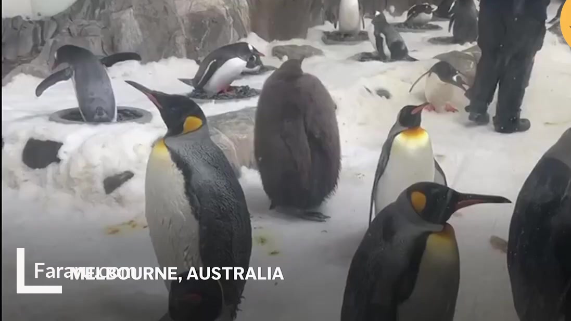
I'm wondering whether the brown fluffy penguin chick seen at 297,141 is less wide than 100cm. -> Yes.
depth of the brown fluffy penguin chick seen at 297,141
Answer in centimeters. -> Looks like 388.5cm.
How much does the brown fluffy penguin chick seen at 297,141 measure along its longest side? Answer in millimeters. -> 880mm end to end.
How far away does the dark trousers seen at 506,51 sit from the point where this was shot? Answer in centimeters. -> I'd say 384.4cm.
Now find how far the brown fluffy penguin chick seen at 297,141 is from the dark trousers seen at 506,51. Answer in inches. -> approx 49.5in
